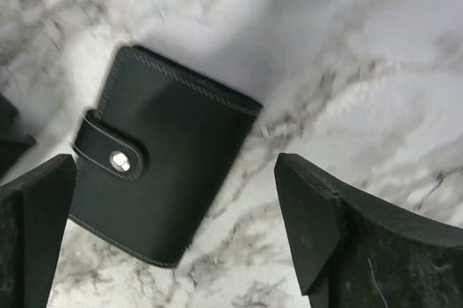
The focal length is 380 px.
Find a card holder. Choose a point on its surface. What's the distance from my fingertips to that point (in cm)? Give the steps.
Where the fingertips would meet: pixel (176, 162), depth ≈ 14.9 cm
Card holder: pixel (163, 132), depth ≈ 18.4 cm
Forward = object depth - fingertip depth = 18.4 - 14.9 = 3.5 cm
Right of the fingertips ≈ -0.7 cm
Down from the fingertips ≈ -1.0 cm
Distance = √(forward² + right² + down²) = √(3.5² + (-0.7)² + (-1.0)²) = 3.7 cm
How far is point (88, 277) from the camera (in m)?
0.243
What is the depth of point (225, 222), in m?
0.215
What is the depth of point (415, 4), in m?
0.170
